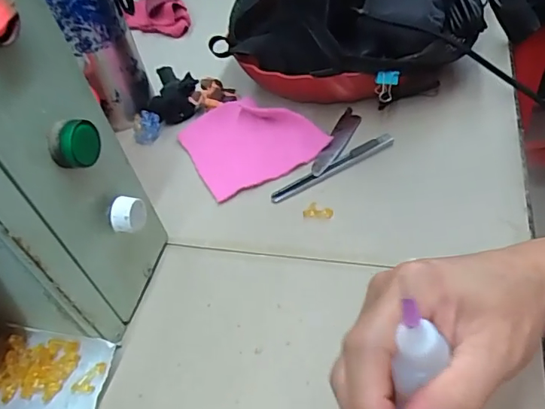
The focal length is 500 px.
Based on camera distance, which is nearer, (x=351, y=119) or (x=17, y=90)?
(x=17, y=90)

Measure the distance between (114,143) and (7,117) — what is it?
0.09m

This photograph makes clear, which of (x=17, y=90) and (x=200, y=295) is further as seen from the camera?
(x=200, y=295)

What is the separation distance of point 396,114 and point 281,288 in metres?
0.22

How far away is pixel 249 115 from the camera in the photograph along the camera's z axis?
1.635 ft

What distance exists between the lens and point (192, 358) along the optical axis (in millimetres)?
341

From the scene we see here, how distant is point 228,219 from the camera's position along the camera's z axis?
0.42 metres

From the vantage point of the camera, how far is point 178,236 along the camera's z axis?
1.377 feet

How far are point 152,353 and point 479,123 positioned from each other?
1.127 feet

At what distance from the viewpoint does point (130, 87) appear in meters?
0.52

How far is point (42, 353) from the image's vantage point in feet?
1.09

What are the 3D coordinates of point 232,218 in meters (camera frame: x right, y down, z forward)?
(-0.034, 0.012, 0.423)

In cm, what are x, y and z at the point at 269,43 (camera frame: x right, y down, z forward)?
(-0.3, -15.9, 48.9)

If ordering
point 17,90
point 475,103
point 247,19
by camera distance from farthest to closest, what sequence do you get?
point 247,19 → point 475,103 → point 17,90

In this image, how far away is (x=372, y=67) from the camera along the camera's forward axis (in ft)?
1.46

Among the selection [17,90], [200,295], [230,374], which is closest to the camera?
[17,90]

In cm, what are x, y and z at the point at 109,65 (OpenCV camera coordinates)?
(-16.3, -13.9, 49.7)

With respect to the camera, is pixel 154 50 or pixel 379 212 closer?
pixel 379 212

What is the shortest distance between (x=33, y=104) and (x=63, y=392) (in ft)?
0.60

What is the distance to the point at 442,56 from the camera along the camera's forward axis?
0.46 metres

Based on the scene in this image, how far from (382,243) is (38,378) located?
26.0 centimetres

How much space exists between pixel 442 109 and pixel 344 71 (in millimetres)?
104

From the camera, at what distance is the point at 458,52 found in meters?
0.46
